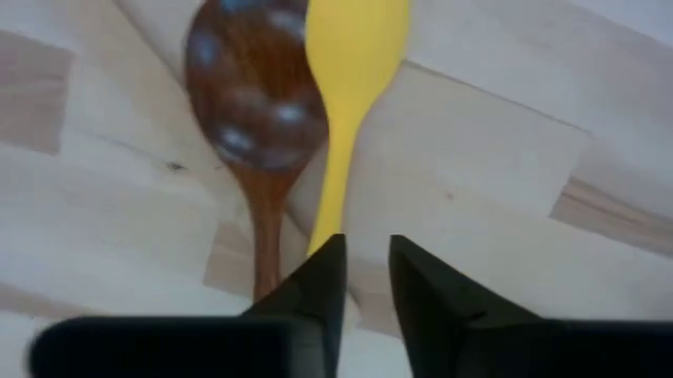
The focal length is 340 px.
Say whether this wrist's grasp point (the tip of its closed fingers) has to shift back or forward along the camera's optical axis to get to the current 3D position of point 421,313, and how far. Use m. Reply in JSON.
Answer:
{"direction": "back", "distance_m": 0.035}

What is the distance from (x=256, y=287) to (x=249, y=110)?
89 mm

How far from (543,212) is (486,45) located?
86 millimetres

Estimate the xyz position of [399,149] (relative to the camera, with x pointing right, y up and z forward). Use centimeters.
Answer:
(2.8, 1.9, 15.6)

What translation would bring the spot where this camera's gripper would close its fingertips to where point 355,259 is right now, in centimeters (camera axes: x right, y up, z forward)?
(-0.1, -1.6, 6.2)

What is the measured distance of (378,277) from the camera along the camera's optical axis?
175 mm

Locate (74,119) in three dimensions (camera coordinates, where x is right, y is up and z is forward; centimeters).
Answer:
(-11.3, 3.1, 14.5)

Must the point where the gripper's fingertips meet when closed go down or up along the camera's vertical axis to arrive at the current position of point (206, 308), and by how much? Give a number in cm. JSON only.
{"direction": "down", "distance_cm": 4.2}

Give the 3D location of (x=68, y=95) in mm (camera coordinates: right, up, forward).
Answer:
(-112, 40, 142)

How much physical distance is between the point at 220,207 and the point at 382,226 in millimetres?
78

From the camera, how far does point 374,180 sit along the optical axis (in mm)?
159

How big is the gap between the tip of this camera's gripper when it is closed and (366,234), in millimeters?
59

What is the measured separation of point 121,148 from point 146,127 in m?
0.015

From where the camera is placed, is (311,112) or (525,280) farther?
(525,280)

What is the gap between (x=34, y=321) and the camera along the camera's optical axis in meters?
0.175

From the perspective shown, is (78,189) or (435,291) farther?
(78,189)

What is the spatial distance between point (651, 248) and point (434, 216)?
0.118m

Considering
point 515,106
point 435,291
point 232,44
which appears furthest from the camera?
point 515,106

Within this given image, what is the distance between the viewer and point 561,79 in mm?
149

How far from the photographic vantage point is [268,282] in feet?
0.549

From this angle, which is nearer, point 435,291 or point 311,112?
point 435,291

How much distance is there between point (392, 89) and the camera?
0.483 ft

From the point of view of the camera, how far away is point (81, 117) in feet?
0.476

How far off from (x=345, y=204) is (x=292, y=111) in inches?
2.05

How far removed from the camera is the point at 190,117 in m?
0.147

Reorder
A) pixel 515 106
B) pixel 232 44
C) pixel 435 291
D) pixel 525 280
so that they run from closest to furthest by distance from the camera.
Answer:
pixel 435 291
pixel 232 44
pixel 515 106
pixel 525 280

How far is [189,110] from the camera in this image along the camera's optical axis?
146mm
